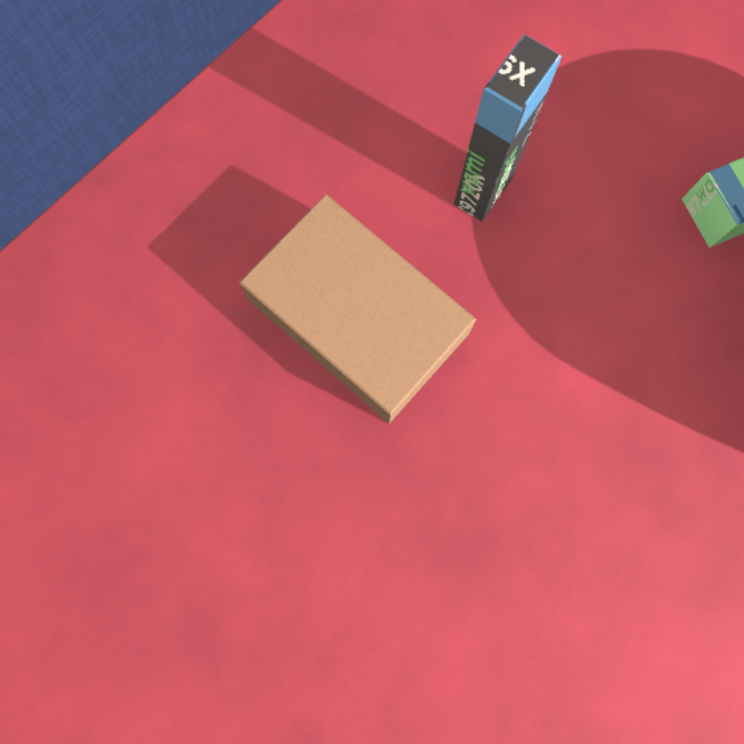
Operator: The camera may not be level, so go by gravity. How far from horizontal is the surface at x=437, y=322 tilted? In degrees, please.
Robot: 0°
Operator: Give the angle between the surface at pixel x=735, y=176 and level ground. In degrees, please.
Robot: 0°
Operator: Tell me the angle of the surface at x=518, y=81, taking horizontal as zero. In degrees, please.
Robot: 0°
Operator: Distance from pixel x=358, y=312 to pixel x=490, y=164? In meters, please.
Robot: 0.075 m
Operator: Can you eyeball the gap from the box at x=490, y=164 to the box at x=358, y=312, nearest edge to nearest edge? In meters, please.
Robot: 0.041 m
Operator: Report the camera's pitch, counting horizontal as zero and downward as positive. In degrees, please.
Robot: 77°
